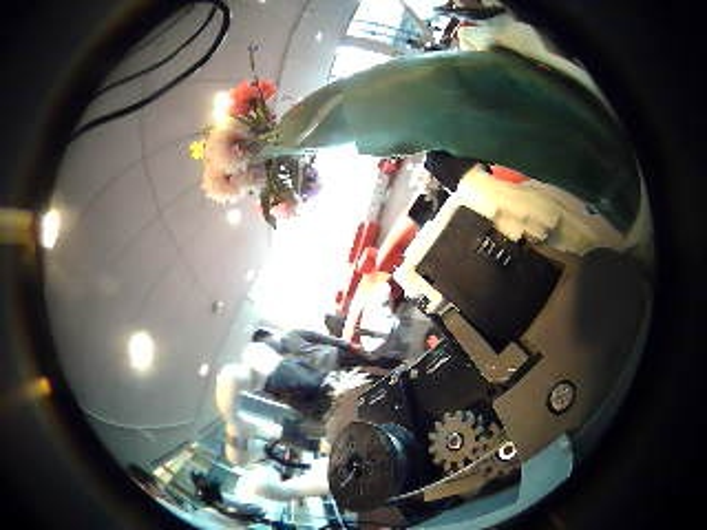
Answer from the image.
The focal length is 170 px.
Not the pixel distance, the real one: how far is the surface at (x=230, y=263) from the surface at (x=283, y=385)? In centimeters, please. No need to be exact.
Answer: 314
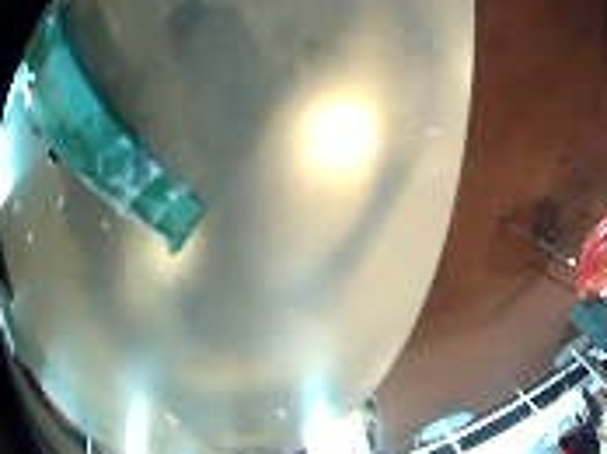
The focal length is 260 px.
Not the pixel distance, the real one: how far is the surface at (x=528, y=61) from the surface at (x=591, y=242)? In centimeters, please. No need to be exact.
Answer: 77
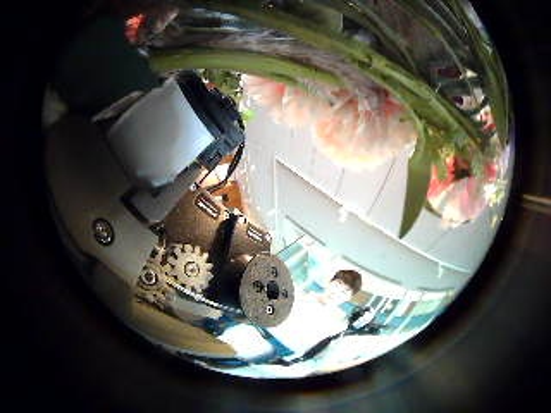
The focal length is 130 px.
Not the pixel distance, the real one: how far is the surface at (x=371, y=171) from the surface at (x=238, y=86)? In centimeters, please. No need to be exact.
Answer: 186
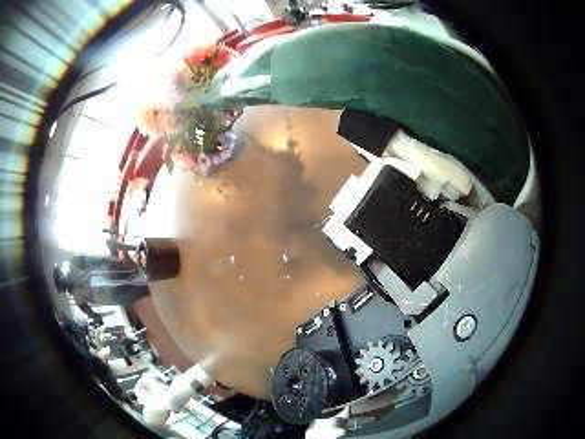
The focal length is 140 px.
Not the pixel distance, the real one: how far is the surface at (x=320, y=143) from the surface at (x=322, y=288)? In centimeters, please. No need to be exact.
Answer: 24
